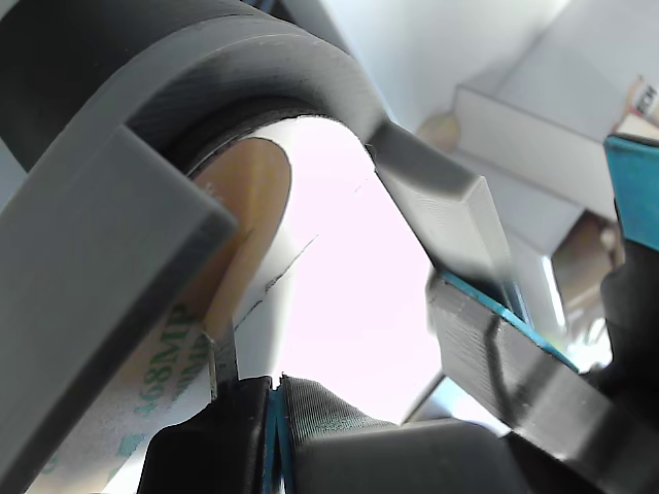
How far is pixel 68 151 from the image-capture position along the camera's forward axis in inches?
3.43

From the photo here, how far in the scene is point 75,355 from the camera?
2.95 inches

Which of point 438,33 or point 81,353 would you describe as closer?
point 81,353

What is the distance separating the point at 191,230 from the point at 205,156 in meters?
0.020

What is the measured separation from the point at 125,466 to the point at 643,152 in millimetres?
136

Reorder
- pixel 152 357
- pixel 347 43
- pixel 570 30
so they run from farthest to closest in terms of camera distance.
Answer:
pixel 570 30, pixel 347 43, pixel 152 357

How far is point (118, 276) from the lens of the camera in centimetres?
7.7

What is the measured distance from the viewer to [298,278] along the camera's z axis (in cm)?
12.4

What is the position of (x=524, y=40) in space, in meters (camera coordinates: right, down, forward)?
(0.094, -0.115, 0.338)

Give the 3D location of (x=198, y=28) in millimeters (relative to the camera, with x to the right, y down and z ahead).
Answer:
(-21, -34, 95)

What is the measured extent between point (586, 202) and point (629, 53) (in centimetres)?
9.3

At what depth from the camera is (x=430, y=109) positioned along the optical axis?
314mm

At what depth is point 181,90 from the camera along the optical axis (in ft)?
0.296

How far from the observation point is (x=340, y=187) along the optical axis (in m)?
0.118

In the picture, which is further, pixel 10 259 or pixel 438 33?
pixel 438 33

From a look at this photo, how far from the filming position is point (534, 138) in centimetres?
30.5

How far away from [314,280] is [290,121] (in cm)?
3.8

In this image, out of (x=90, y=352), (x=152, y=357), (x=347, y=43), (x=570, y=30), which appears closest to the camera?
(x=90, y=352)

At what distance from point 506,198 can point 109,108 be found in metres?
0.258

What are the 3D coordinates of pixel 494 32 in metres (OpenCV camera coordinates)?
(0.073, -0.110, 0.316)

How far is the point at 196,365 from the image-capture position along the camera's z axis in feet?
0.377

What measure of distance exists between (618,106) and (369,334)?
22.4cm

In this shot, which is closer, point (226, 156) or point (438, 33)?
point (226, 156)
